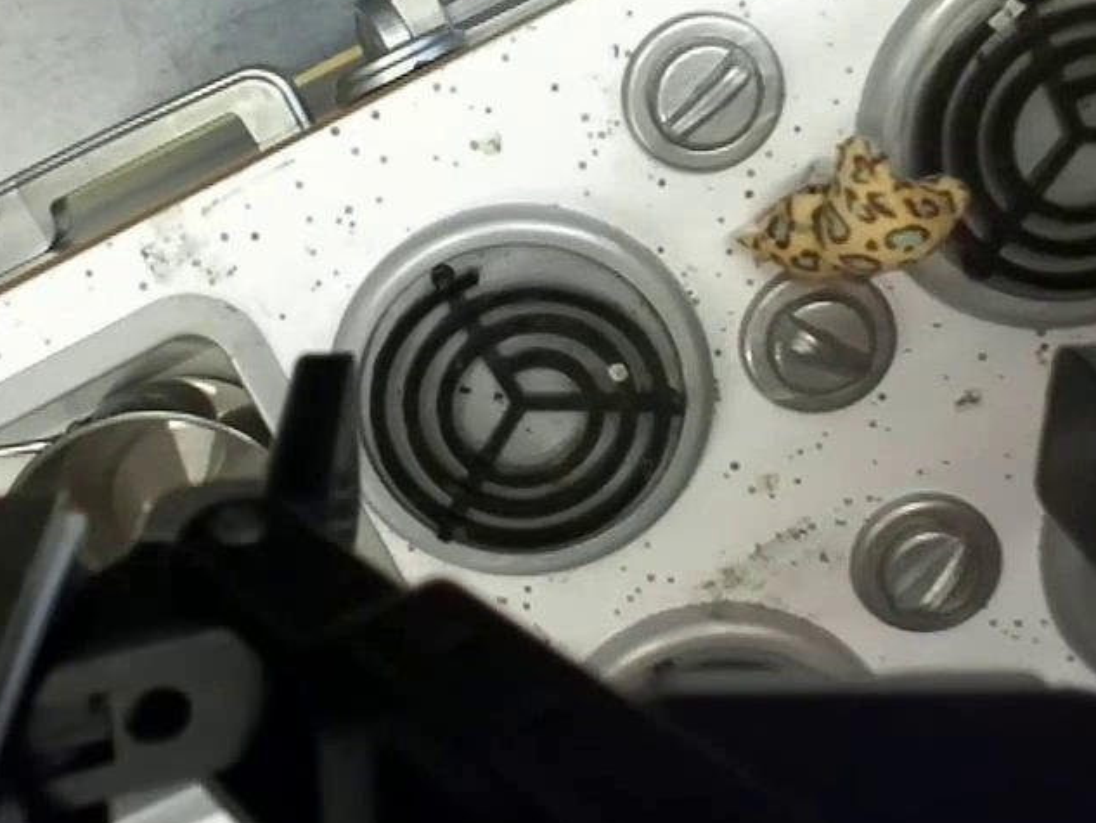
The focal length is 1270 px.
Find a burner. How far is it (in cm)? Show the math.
Pixel: (525, 335)
Edge pixels: (496, 208), (563, 568)
Apparent size = sqrt((563 - 496)**2 + (568 - 208)**2) = 366 px
Actual size ~ 13.1 cm
Distance = focal length * actual size / apparent size = 1270 * 13.1 / 366 = 45.5 cm
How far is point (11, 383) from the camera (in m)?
0.456
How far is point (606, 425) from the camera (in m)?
0.442
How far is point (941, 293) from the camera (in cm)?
42.7
